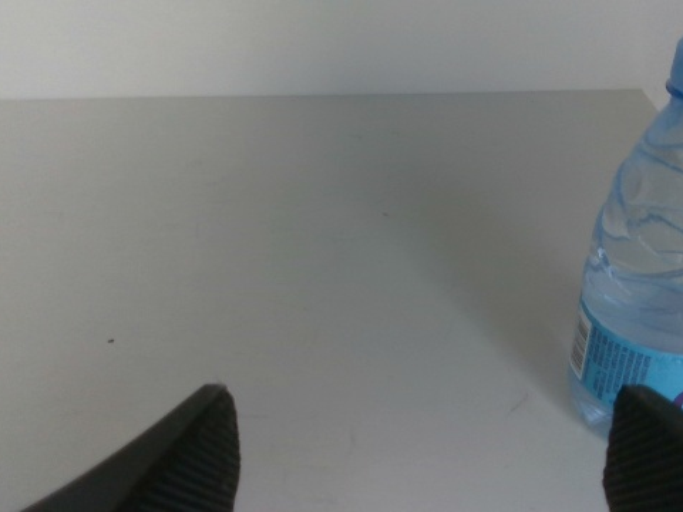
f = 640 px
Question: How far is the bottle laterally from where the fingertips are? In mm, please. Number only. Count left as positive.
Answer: -92

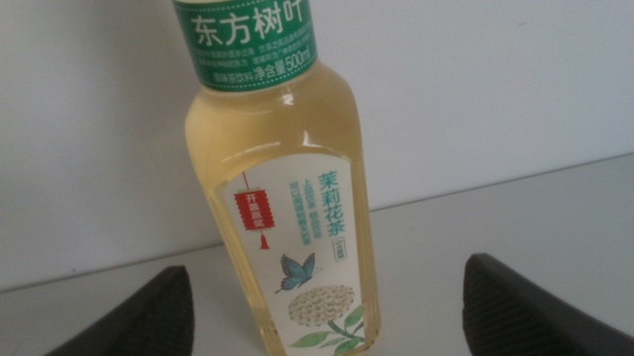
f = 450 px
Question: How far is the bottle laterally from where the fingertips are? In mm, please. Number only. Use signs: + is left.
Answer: +18

